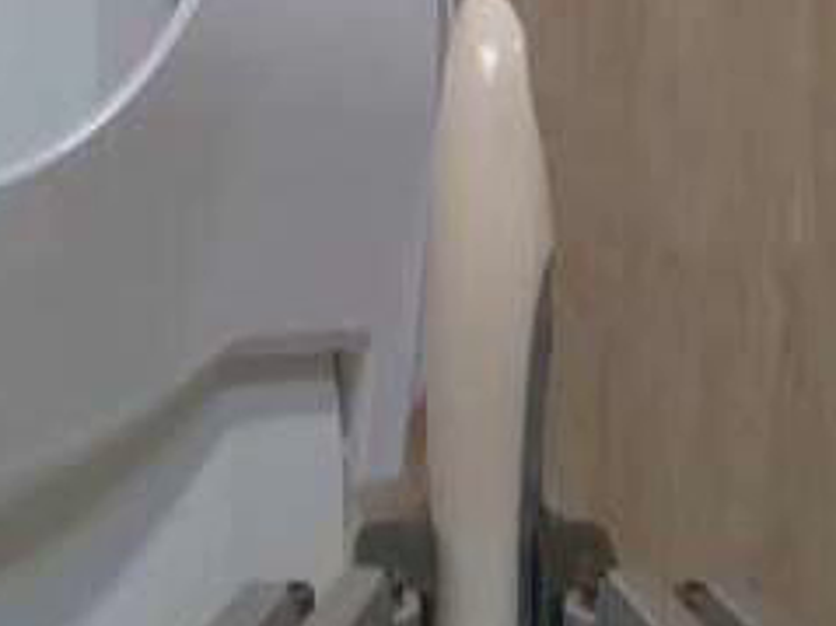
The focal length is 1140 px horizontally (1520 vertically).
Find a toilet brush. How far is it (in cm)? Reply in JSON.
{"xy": [487, 295], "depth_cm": 18.3}
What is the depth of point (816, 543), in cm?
63.1
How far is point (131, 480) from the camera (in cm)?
36.0
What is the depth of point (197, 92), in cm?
35.9
